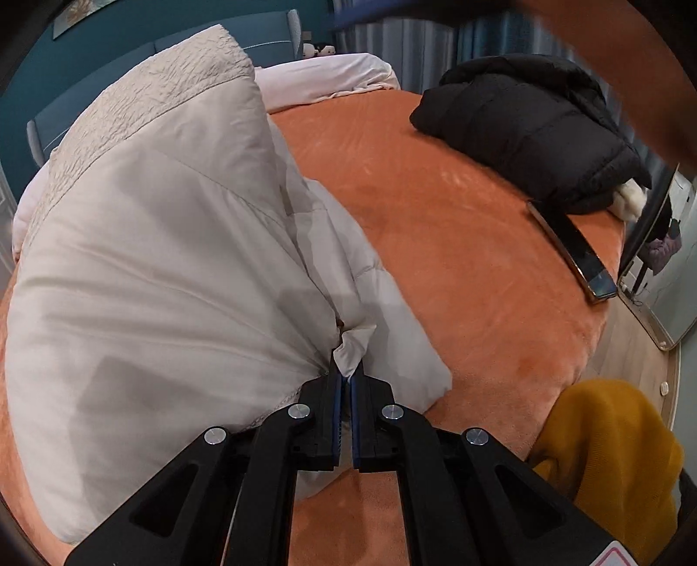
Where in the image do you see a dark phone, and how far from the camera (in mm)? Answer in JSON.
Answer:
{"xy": [575, 253], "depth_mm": 231}

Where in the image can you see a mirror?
(662, 279)

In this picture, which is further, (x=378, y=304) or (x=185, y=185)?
(x=378, y=304)

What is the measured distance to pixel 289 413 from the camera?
0.073 metres

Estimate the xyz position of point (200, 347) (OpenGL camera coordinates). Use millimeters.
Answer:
(-51, -19, -81)

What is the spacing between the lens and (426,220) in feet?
0.914

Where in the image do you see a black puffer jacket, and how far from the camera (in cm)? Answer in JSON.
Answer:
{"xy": [532, 131], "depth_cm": 28.2}

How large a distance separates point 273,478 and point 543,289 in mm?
266

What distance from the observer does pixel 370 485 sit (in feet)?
0.417

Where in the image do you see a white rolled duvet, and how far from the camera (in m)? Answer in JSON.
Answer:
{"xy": [323, 79], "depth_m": 0.752}

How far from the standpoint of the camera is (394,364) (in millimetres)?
131

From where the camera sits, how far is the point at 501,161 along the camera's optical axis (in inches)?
13.50

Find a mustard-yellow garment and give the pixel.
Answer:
(610,453)

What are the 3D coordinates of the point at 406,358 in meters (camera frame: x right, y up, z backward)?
(0.029, -0.033, -0.134)

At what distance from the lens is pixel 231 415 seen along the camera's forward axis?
0.080m

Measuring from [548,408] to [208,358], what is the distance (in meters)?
0.211

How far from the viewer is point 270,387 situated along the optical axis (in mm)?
89

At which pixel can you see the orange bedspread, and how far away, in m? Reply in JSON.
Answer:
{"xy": [458, 270], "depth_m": 0.230}

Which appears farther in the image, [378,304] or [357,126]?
[357,126]

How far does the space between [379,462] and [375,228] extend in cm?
23.7

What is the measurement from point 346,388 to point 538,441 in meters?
0.149

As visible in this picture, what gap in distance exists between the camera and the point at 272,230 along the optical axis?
0.100 metres

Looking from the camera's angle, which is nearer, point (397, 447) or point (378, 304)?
point (397, 447)
